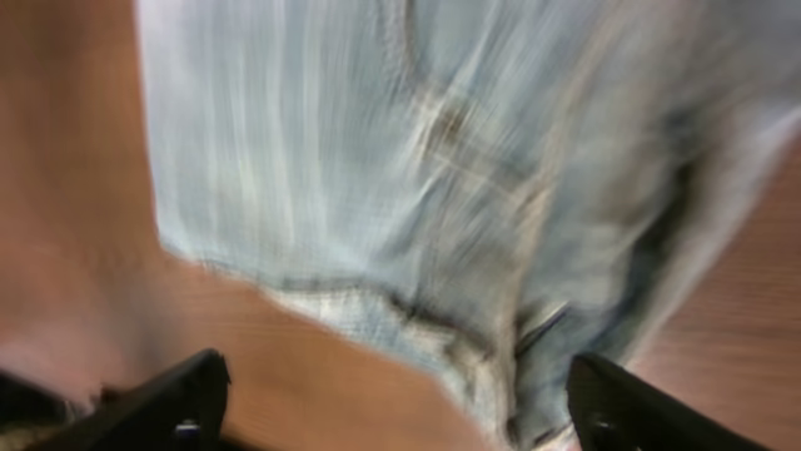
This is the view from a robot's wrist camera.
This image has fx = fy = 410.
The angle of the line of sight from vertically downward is 34 degrees.
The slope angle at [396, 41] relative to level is 1 degree.
